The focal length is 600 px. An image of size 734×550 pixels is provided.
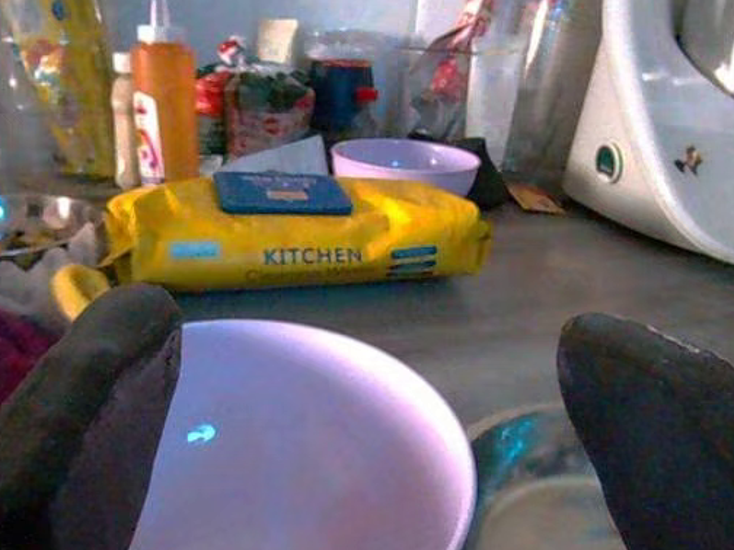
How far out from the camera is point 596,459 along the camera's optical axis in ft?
0.297

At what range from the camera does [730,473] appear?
64 millimetres

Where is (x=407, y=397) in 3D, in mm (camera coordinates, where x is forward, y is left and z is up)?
(206, -14, -43)

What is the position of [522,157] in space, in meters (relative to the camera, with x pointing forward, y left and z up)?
(0.683, -0.176, 0.133)

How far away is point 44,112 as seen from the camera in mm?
551

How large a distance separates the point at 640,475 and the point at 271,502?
0.149 m

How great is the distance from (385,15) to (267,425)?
575 millimetres

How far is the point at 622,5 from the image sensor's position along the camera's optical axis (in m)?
0.537

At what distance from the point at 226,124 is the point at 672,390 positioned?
50.5 cm

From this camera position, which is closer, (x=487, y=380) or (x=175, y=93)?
(x=487, y=380)

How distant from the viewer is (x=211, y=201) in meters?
0.375

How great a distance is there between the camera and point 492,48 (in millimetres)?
617

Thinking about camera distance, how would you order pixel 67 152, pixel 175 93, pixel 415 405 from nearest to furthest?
1. pixel 415 405
2. pixel 175 93
3. pixel 67 152

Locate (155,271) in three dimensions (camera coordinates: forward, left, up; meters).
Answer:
(0.334, 0.122, 0.002)

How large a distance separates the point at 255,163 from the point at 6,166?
25.3 cm

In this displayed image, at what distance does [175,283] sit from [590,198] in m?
0.433

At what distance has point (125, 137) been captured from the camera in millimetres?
511

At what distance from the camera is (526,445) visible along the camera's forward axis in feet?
0.771

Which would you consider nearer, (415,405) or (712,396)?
(712,396)

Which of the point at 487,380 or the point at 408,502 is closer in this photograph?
the point at 408,502

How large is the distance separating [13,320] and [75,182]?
1.079 feet

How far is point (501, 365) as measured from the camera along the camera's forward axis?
0.333m

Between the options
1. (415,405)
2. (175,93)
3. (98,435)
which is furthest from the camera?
(175,93)
